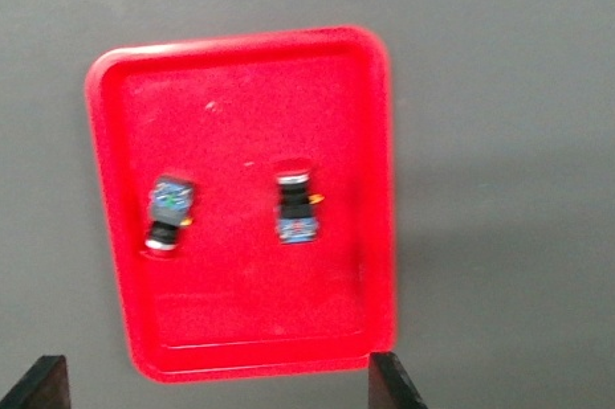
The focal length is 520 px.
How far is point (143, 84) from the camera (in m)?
0.475
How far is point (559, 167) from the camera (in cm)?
49.3
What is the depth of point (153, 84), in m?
0.475
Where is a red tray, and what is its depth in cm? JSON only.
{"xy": [235, 95], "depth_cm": 47.7}
